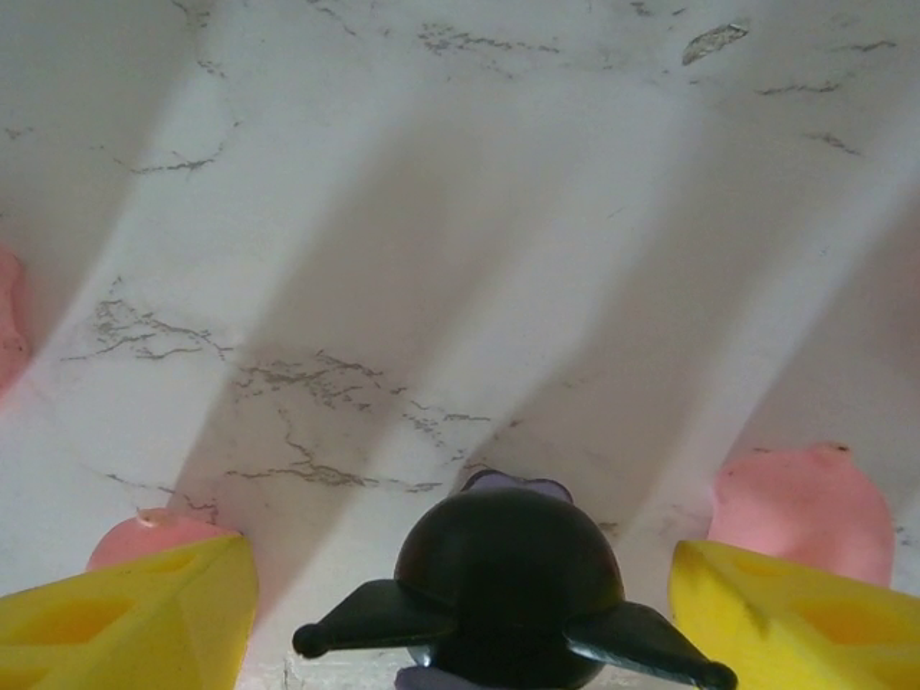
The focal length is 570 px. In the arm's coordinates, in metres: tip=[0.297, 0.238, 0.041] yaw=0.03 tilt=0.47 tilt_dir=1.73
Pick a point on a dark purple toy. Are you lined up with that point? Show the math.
Dark purple toy: at (502, 568)
Where the gripper would land: (463, 568)
Error right in the image: about 0.006 m
Error up in the image: about 0.005 m
Image right, in the arm's axes = (cos(yaw), sin(yaw)) = (cos(0.03), sin(0.03)) = (1.000, 0.030)
Image up, in the arm's axes = (-sin(yaw), cos(yaw)) = (-0.030, 1.000)
Move = error right * image right + error up * image up = 0.006 * (1.000, 0.030) + 0.005 * (-0.030, 1.000) = (0.006, 0.005) m
New position = tip + move = (0.297, 0.238) + (0.006, 0.005) = (0.303, 0.243) m
Length of the move = sqrt(0.006^2 + 0.005^2) = 0.008 m
Lined up (within 0.02 m)? 0.008 < 0.02, so yes
